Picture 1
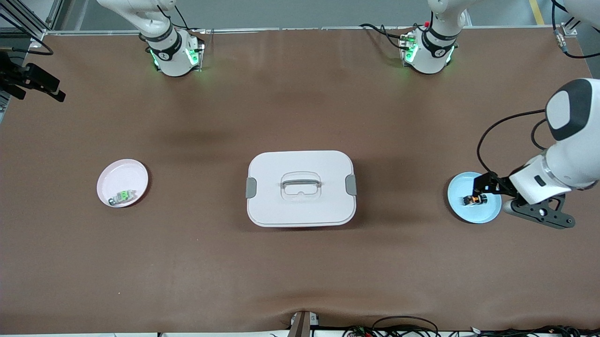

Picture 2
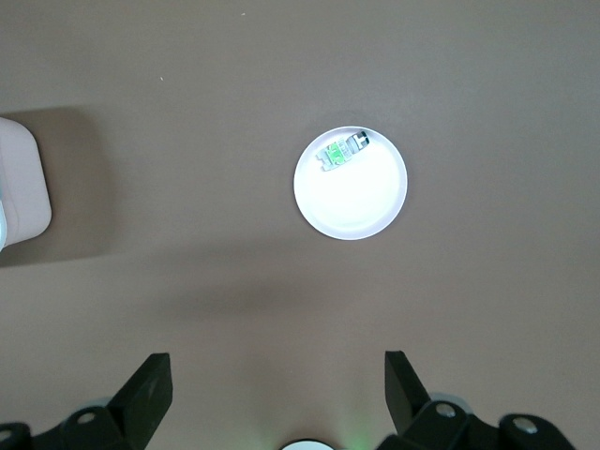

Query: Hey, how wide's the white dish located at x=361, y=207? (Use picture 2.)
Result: about 0.184 m
